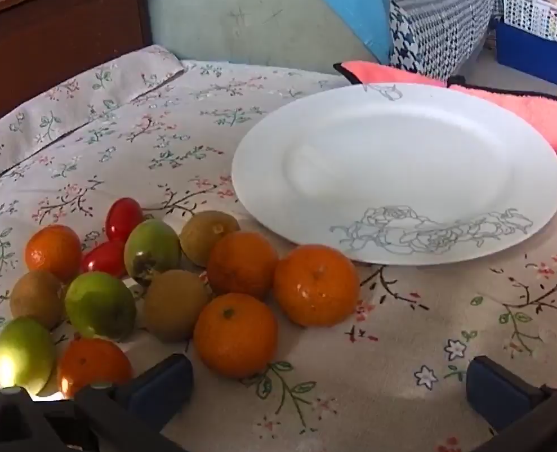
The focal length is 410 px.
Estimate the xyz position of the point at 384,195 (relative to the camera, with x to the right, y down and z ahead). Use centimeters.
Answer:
(5.9, -1.8, 22.8)

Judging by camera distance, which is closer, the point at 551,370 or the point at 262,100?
the point at 551,370

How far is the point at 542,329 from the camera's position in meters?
0.151

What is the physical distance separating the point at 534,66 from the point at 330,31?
146.2 cm

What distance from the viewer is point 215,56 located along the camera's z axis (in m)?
0.499

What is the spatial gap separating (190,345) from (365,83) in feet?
0.885

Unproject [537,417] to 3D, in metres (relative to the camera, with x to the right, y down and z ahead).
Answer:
(0.050, 0.037, 0.064)

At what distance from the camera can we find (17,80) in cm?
35.6

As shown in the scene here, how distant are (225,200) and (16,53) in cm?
31.2

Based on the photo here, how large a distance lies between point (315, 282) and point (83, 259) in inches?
5.14

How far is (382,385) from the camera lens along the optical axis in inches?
5.60

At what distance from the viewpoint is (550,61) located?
132.9 cm

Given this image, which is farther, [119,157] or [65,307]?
[119,157]

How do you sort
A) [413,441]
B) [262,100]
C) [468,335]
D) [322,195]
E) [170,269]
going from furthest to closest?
1. [262,100]
2. [322,195]
3. [170,269]
4. [468,335]
5. [413,441]

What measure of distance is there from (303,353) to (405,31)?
0.450 m

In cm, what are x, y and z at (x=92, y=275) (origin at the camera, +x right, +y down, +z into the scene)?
(-7.9, 1.9, 16.5)

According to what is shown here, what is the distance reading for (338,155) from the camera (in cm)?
26.5

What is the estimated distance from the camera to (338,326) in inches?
6.52

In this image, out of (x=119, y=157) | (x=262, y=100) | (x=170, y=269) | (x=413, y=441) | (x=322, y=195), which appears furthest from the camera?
(x=262, y=100)

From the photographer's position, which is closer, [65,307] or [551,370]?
[551,370]

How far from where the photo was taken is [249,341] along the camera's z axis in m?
0.141

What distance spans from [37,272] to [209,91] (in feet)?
0.940

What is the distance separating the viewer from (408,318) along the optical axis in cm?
16.4
